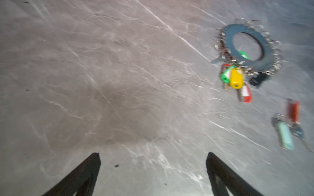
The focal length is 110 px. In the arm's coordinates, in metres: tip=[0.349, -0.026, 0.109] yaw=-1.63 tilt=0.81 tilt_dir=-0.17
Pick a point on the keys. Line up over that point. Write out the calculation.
Keys: at (235, 79)
Spot straight below the gripper: (145, 149)
Offset right in the picture ~ 0.188 m
Offset up in the picture ~ 0.122 m
Picture right, in the arm's axes = (cos(yaw), sin(yaw)) = (cos(-1.63), sin(-1.63)) = (-0.059, -0.998)
Picture up, in the arm's axes = (-sin(yaw), cos(yaw)) = (0.998, -0.059)
Move = offset right * picture right + offset up * picture up = 0.188 * (-0.059, -0.998) + 0.122 * (0.998, -0.059) = (0.111, -0.195) m
Goal = tip + move = (0.349, -0.026) + (0.111, -0.195) = (0.460, -0.221) m
Distance to move = sqrt(0.111**2 + (-0.195)**2) = 0.224 m
Lined up before the move (within 0.02 m)? 0.224 >= 0.02, so no
